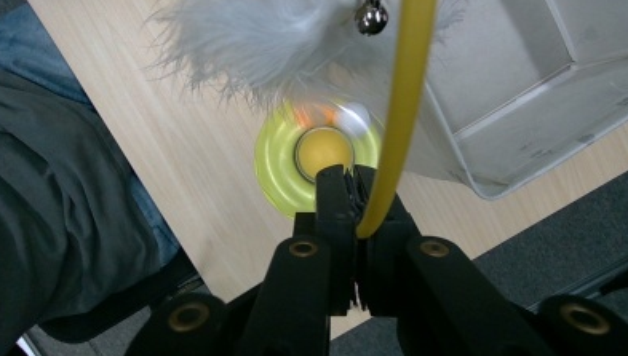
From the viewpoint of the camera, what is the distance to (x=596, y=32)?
1.296ft

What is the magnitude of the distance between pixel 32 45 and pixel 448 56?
1.701ft

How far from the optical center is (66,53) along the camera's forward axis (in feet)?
1.36

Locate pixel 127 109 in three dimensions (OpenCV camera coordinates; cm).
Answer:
(-22.9, -8.4, 42.5)

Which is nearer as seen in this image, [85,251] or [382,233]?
[382,233]

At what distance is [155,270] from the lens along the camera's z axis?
54.8 cm

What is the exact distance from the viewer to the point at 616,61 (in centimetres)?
37.7

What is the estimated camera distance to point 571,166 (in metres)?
0.46

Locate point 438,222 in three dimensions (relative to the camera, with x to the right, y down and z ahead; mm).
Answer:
(165, 59, 457)

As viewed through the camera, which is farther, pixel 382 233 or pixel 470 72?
pixel 470 72

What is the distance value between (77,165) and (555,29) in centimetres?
61.1

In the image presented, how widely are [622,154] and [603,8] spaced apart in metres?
0.20

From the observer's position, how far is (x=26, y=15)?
428 mm

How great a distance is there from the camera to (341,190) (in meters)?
0.10

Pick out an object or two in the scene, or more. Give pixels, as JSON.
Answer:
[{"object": "thin yellow wand", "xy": [398, 101]}, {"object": "small silver bell", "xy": [371, 13]}, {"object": "duller yellow dome", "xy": [326, 150]}]

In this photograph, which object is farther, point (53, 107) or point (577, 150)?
point (53, 107)

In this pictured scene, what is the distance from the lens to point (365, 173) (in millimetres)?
117

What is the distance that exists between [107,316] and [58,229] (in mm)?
236
